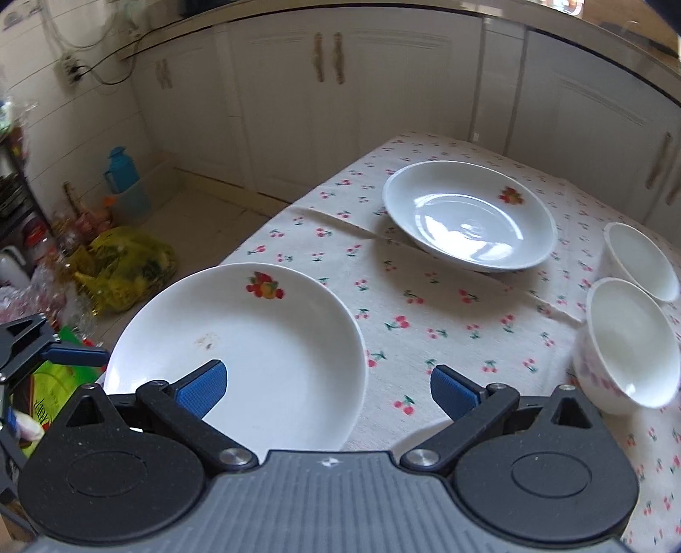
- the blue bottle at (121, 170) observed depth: 117.2 centimetres
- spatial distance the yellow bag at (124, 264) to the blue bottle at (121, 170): 60.0 centimetres
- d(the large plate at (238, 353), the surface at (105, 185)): 158.8 centimetres
